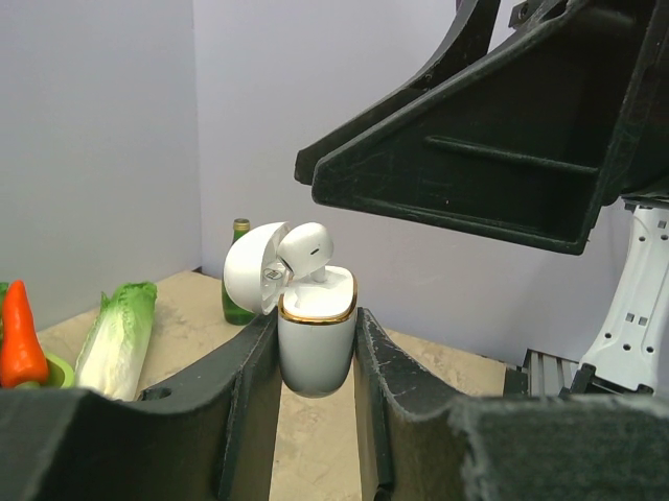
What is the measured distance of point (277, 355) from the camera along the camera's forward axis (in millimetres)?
118

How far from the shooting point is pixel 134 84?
0.72 metres

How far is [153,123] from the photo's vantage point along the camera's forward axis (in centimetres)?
77.1

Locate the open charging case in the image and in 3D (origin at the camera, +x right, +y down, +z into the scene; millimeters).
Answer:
(316, 318), at (-7, 17, 109)

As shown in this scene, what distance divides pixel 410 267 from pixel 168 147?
53.7cm

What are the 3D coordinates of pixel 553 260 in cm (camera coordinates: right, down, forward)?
(34.4, 1.1, 65.6)

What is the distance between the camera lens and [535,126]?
11.8 centimetres

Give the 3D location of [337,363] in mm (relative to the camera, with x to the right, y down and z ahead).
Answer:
(-1, 31, 115)

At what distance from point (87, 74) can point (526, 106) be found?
2.410 ft

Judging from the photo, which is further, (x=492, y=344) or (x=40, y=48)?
(x=492, y=344)

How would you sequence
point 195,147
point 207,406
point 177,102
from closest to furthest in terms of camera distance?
1. point 207,406
2. point 177,102
3. point 195,147

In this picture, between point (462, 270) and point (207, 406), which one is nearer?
point (207, 406)

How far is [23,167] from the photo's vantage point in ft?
1.92

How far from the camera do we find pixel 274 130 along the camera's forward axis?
80.2 cm

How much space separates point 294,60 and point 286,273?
721 mm

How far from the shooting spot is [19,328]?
460 millimetres

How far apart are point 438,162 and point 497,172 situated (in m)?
0.02

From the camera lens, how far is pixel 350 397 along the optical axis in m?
0.57
